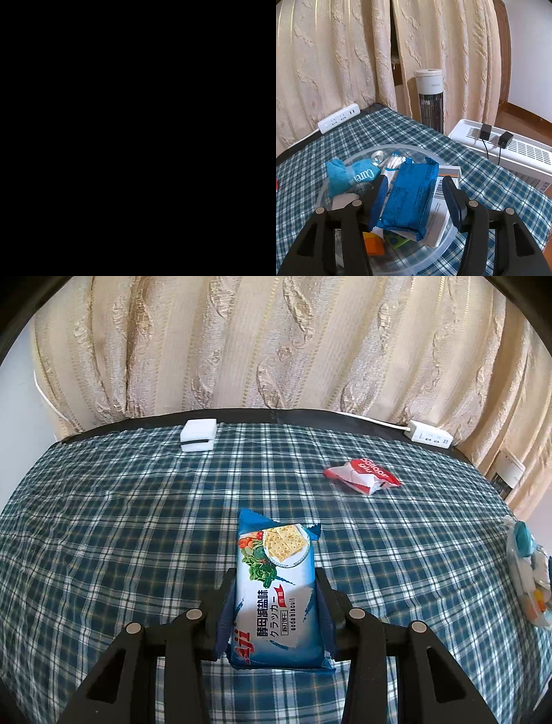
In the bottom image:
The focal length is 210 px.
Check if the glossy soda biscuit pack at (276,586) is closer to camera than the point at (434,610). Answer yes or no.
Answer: Yes
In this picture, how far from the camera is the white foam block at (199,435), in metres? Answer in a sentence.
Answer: Along the camera's viewing axis, the white foam block at (199,435) is 0.250m out.
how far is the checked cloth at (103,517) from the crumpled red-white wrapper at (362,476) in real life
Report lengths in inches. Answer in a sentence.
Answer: The distance from the crumpled red-white wrapper at (362,476) to the checked cloth at (103,517) is 11.2in.
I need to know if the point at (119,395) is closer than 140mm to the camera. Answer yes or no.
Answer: No
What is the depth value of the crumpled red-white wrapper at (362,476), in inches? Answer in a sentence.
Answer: The camera is separated from the crumpled red-white wrapper at (362,476) by 8.6in.
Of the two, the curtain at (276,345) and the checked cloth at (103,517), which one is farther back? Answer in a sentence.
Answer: Of the curtain at (276,345) and the checked cloth at (103,517), the one with the larger depth is the curtain.
